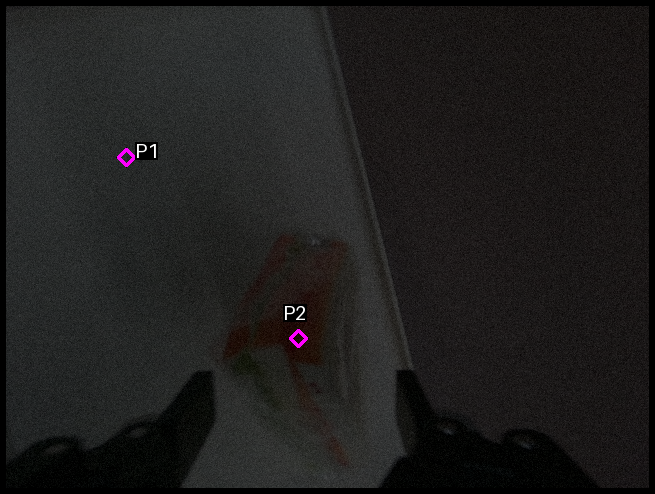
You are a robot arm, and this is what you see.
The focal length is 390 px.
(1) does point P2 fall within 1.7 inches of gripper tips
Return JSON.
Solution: {"estimate": true}
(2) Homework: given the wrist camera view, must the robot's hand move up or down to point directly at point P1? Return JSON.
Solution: {"estimate": "up"}
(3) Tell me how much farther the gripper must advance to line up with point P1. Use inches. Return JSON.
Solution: {"estimate_in": 4.0}
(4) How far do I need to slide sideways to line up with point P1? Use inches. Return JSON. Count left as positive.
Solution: {"left_in": 4.8}
